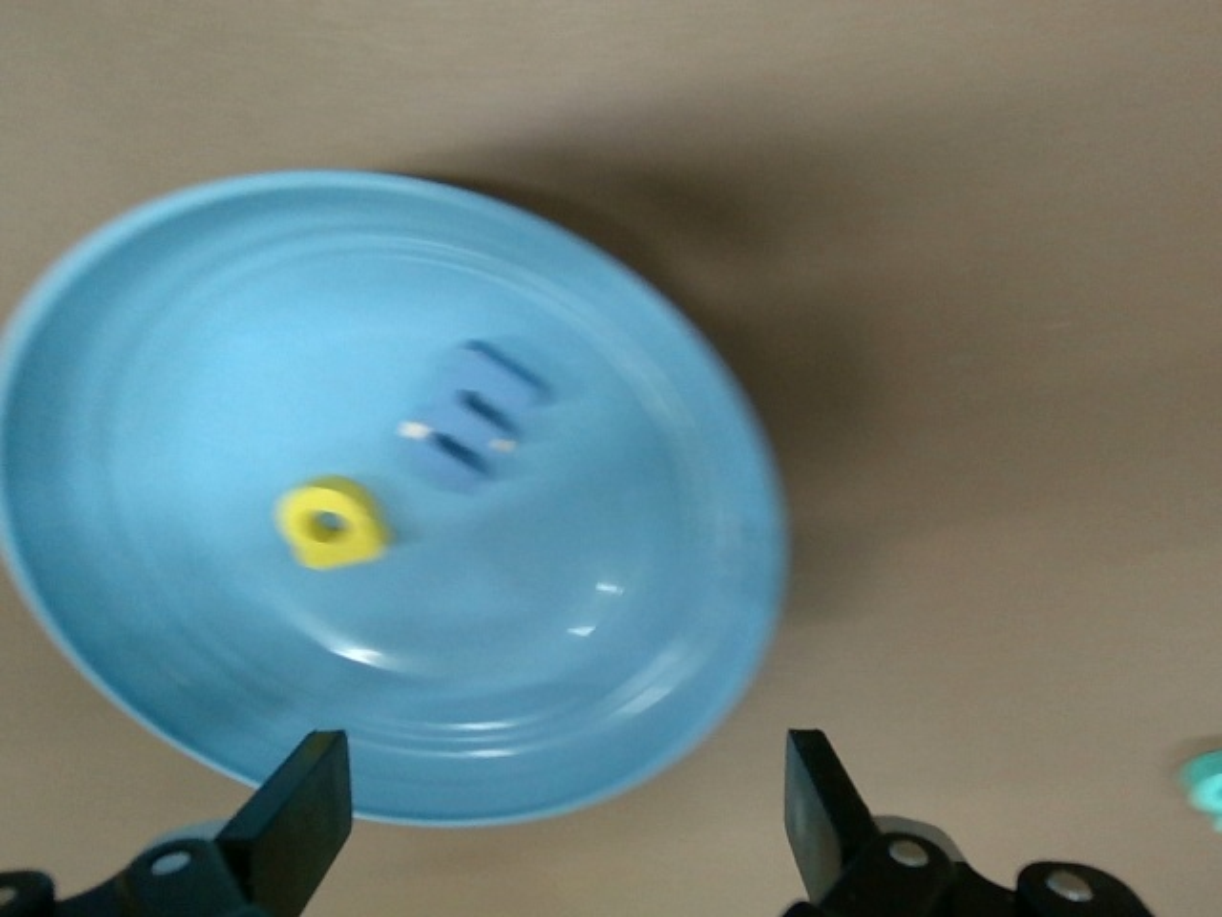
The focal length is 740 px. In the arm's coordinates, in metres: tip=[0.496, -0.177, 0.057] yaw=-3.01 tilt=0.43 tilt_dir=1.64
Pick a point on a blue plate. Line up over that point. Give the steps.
Blue plate: pixel (562, 616)
Where the gripper would land: (586, 582)
Error right in the image ≈ -0.008 m
Error up in the image ≈ -0.012 m
Image right, in the arm's axes = (cos(yaw), sin(yaw)) = (cos(-3.01), sin(-3.01)) = (-0.991, -0.131)
Image up, in the arm's axes = (-sin(yaw), cos(yaw)) = (0.131, -0.991)
Move = error right · image right + error up · image up = -0.008 · (-0.991, -0.131) + (-0.012) · (0.131, -0.991) = (0.006, 0.013) m
Target = tip + move = (0.496, -0.177) + (0.006, 0.013) = (0.502, -0.164) m
Length of the move = √(0.006² + 0.013²) = 0.014 m
Lined up already (within 0.02 m)? 0.014 < 0.02, so yes
